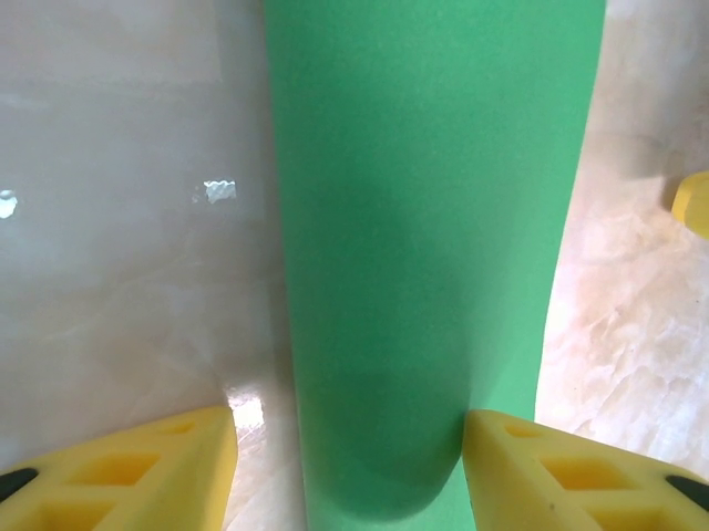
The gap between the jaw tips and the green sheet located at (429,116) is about 6.5 centimetres.
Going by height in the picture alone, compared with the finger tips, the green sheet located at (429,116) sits higher.
